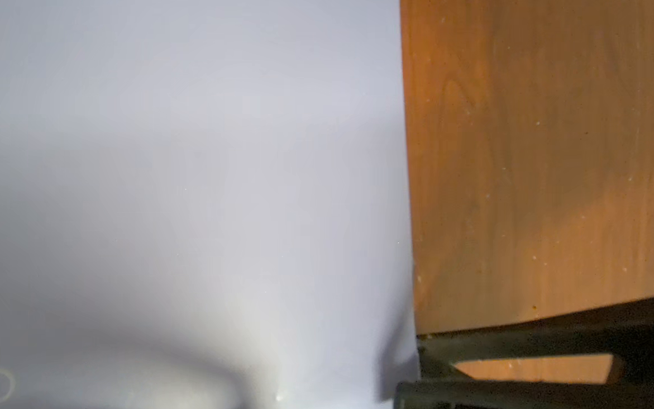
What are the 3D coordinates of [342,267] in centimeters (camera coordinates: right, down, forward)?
(0.4, 2.0, 12.5)

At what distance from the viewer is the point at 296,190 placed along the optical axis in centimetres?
11.3

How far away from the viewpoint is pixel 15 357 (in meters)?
0.066

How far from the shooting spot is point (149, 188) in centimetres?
8.5

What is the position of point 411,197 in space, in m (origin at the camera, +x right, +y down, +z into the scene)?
(0.029, -0.002, 0.148)

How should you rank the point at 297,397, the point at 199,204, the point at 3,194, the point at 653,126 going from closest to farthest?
the point at 3,194
the point at 199,204
the point at 297,397
the point at 653,126

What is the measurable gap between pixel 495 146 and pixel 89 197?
0.167 metres

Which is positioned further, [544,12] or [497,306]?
[544,12]

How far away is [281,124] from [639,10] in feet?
0.930

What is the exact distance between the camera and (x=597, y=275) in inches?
10.33

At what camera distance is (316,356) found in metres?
0.119

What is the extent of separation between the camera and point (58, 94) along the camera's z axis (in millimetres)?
73

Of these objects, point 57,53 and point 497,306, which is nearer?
point 57,53

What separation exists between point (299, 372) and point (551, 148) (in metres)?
0.174

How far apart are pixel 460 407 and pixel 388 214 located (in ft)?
0.206

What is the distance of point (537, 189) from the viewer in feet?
0.692

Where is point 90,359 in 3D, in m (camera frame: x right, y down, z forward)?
(-0.055, 0.034, 0.075)

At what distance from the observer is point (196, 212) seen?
0.304ft

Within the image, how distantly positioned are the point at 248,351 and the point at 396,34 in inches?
4.37

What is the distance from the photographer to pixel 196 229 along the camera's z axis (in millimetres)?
92

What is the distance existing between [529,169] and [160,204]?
0.181 metres

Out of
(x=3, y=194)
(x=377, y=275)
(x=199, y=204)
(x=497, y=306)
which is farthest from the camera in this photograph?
(x=497, y=306)

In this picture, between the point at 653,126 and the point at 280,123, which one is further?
the point at 653,126
